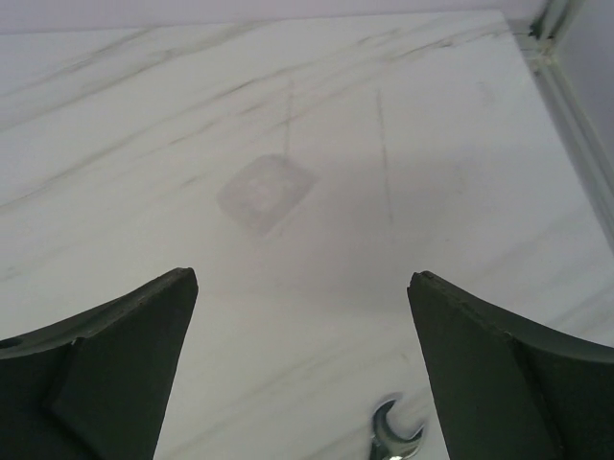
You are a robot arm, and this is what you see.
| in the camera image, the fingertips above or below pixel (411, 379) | above |
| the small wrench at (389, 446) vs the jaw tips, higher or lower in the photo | lower |
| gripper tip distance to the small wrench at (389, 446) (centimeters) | 16 |
